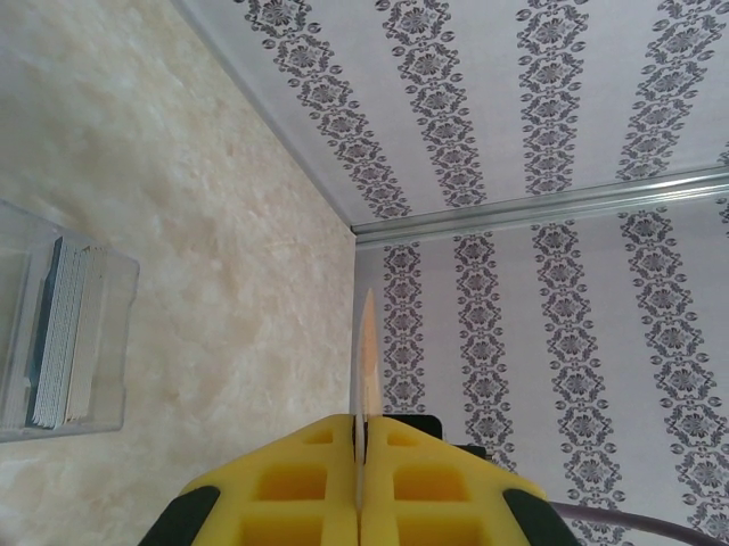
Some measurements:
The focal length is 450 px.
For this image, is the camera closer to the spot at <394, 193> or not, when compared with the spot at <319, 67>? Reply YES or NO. NO
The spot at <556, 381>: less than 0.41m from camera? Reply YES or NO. NO
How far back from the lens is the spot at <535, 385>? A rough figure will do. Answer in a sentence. I'd say 0.68m.
